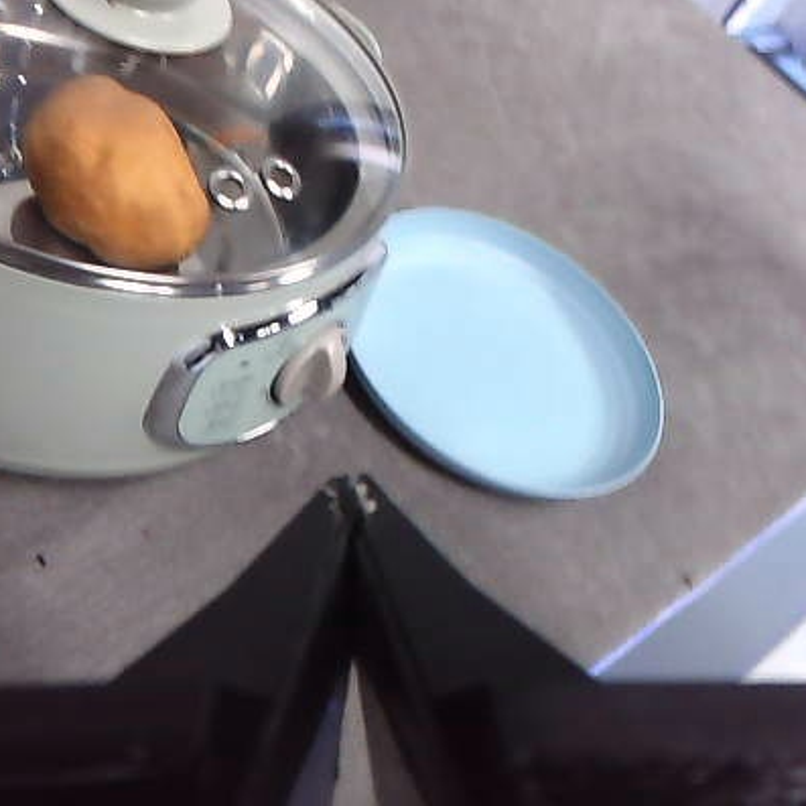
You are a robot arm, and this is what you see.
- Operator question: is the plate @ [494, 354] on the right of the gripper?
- Yes.
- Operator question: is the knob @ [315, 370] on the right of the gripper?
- No.
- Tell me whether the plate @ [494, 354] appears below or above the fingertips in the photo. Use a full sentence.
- The plate @ [494, 354] appears above the fingertips in the photo.
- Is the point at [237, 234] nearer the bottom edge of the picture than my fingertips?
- No.
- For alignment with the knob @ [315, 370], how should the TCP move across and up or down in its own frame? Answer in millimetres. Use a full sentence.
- It's 13 millimetres left and 69 millimetres down in the gripper's frame.
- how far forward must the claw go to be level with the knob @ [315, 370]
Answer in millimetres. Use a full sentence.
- The approach-axis offset between the TCP and the knob @ [315, 370] is 207 millimetres.
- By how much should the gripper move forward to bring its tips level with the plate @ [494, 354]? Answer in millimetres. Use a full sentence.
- Looking down the gripper's axis, the fingertips are behind the plate @ [494, 354] by 370 millimetres.
